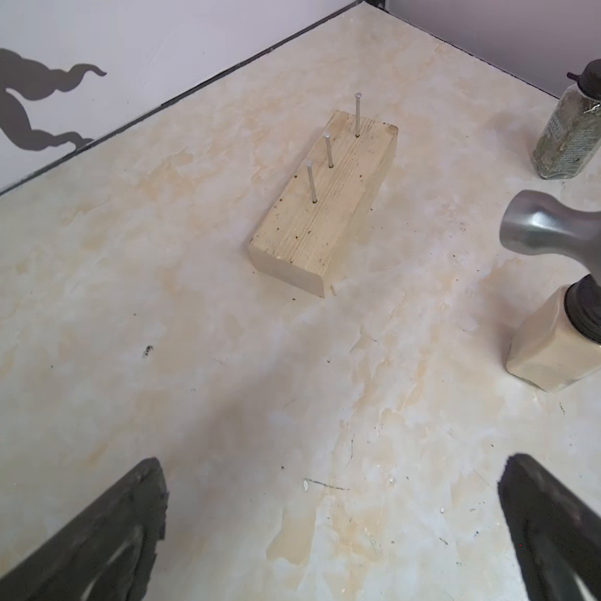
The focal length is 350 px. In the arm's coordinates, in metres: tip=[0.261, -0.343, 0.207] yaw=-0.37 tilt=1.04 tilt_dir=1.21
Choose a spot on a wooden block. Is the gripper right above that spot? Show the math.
Wooden block: at (329, 209)
Where the gripper would land: (337, 505)
Offset right in the picture: about -0.003 m
Offset up in the picture: about 0.234 m
Picture right, in the arm's axes = (cos(yaw), sin(yaw)) = (cos(-0.37), sin(-0.37)) = (0.932, -0.362)
Picture up, in the arm's axes = (-sin(yaw), cos(yaw)) = (0.362, 0.932)
Move = offset right * picture right + offset up * picture up = -0.003 * (0.932, -0.362) + 0.234 * (0.362, 0.932) = (0.082, 0.219) m
New position = tip + move = (0.261, -0.343) + (0.082, 0.219) = (0.343, -0.124) m
Distance to move = sqrt(0.082^2 + 0.219^2) = 0.234 m
Lined up (within 0.02 m)? 0.234 >= 0.02, so no
